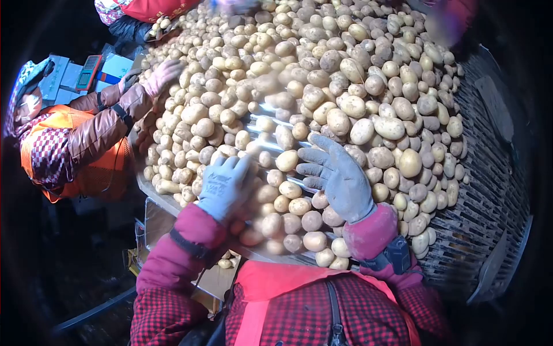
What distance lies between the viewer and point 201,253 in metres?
0.283

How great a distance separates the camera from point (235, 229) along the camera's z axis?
422 millimetres

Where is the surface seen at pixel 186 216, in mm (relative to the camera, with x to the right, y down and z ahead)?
(-153, 72, 284)

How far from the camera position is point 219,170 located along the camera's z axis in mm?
324

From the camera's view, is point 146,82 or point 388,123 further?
point 146,82

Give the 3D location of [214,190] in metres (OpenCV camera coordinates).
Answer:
(-0.106, 0.027, 0.312)

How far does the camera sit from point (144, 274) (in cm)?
21.8

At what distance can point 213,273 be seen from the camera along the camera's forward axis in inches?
24.16

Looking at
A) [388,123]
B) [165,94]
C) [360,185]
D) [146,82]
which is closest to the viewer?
[360,185]

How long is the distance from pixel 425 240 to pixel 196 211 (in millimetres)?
485

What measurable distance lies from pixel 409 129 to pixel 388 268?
25.6 centimetres

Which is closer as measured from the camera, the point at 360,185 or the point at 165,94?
the point at 360,185

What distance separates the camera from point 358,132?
0.290m

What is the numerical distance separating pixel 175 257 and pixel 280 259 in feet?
0.769

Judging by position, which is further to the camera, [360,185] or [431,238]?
[431,238]

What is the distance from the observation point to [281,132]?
373mm

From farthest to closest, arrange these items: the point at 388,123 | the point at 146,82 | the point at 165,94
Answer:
the point at 165,94, the point at 146,82, the point at 388,123

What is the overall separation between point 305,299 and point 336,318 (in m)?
0.046

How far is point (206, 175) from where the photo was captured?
0.326 metres

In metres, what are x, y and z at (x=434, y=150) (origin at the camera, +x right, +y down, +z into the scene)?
(0.329, -0.050, 0.242)

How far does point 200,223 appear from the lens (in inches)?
10.83

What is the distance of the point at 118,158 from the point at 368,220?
74.7cm

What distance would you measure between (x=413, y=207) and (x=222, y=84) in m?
0.544
